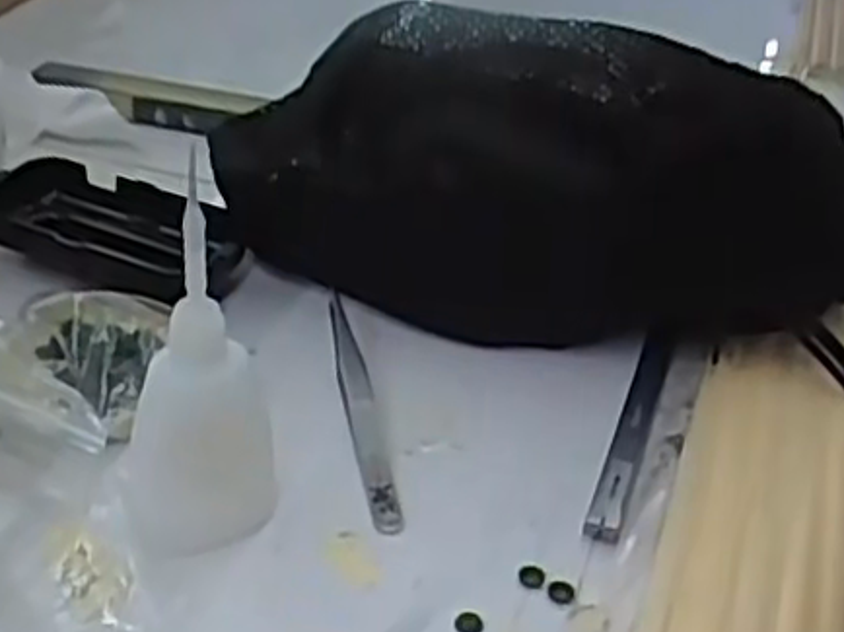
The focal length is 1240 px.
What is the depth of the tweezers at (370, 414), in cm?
44.8
